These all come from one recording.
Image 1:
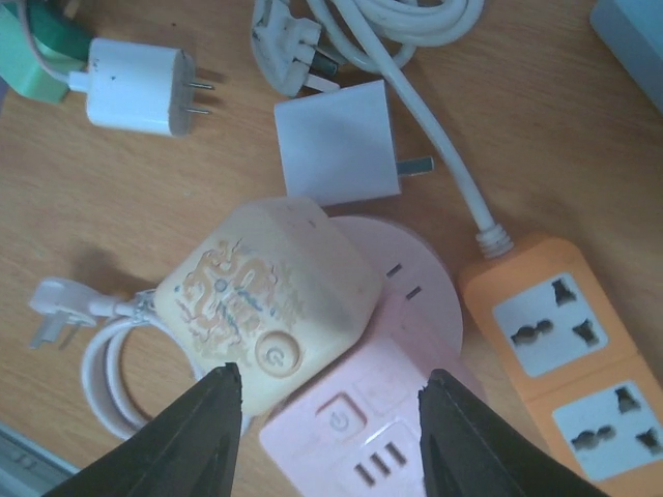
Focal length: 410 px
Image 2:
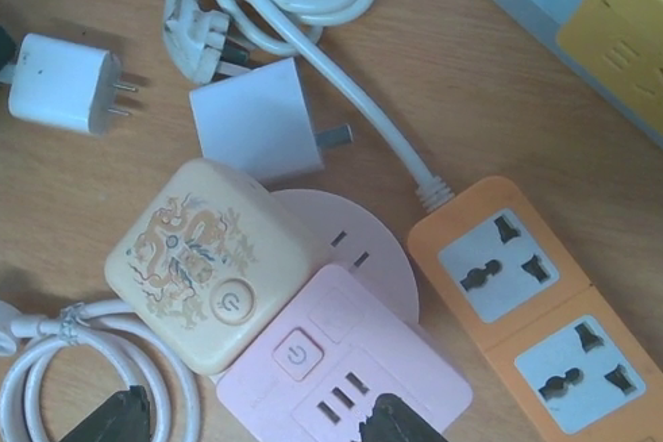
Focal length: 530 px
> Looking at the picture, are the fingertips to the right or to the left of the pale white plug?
Right
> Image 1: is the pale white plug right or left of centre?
Left
